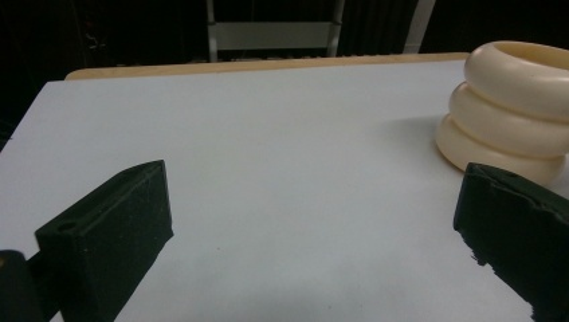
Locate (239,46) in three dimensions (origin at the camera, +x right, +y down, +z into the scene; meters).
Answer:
(-0.268, -0.684, 1.726)

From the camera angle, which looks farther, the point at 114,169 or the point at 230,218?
the point at 114,169

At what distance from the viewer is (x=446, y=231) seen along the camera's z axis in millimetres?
205

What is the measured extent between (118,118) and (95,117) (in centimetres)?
2.2

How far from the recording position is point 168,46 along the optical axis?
1653 mm

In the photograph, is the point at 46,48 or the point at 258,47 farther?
the point at 258,47

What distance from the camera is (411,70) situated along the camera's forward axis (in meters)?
0.48

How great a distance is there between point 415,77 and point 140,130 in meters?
0.40

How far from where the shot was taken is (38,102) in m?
0.31

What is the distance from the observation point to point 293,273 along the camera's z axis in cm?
17.2

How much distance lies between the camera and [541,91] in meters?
0.20

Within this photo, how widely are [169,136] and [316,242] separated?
6.78 inches

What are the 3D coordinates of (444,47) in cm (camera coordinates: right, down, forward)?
(70.0, -49.7, 126.4)

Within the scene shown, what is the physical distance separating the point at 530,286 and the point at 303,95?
1.060 feet

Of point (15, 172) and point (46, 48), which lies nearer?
point (15, 172)

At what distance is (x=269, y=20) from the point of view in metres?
1.85

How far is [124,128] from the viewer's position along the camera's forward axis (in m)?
0.28

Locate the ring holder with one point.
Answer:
(510, 106)
